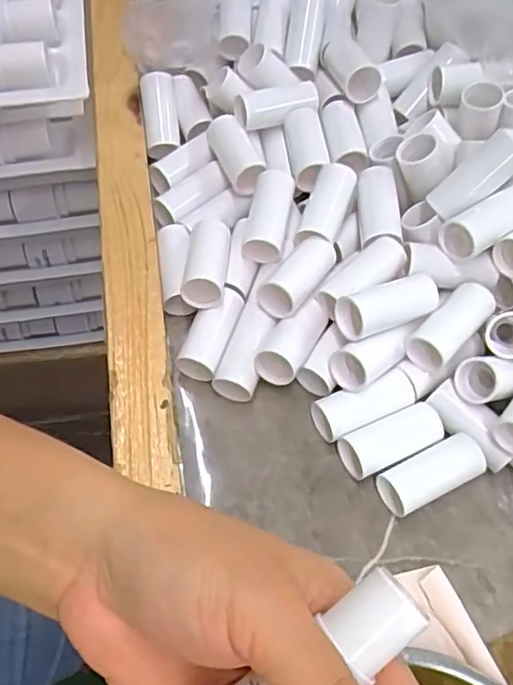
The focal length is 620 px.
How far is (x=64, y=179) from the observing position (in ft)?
1.259

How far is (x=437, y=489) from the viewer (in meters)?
0.281

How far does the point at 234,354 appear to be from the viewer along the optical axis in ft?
0.993

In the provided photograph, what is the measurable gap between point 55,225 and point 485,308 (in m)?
0.271

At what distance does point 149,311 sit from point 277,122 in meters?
0.147

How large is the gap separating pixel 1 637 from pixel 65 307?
24.4 centimetres

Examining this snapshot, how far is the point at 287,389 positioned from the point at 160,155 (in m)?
0.159

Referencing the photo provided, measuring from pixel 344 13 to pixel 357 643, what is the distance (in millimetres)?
386

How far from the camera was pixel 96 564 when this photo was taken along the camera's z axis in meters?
0.182

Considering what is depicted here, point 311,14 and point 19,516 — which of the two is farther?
point 311,14

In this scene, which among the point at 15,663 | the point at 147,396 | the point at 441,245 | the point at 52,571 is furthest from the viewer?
the point at 15,663

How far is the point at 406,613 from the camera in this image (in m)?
0.172

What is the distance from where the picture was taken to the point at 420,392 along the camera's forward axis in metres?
0.303

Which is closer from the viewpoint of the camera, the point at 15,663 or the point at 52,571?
the point at 52,571

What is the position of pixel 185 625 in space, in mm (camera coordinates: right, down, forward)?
(-19, 76, 160)

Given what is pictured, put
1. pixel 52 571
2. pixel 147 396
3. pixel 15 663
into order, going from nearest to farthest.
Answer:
pixel 52 571 → pixel 147 396 → pixel 15 663

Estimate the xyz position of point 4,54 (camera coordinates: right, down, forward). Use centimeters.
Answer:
(-12.9, -14.7, 31.3)

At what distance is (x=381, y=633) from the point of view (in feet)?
0.563

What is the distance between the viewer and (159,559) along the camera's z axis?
0.169 meters

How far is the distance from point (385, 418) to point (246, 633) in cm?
15.7

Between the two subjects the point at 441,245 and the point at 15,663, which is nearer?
the point at 441,245

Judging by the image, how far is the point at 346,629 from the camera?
17.4cm

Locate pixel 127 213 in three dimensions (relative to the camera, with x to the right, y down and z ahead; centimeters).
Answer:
(-6.8, -6.8, 32.5)
